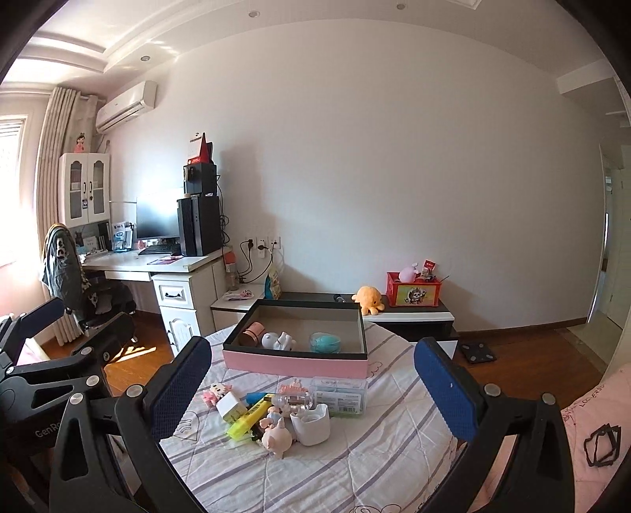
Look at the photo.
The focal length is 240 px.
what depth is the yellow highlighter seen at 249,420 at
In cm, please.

About 29.7 cm from the camera.

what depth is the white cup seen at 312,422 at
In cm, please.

About 27.9 cm from the camera.

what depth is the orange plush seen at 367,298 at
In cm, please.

About 136.0 cm from the camera.

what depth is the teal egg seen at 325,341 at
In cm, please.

About 49.2 cm from the camera.

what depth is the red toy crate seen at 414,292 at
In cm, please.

About 139.4 cm from the camera.

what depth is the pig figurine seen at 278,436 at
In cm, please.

About 26.1 cm from the camera.

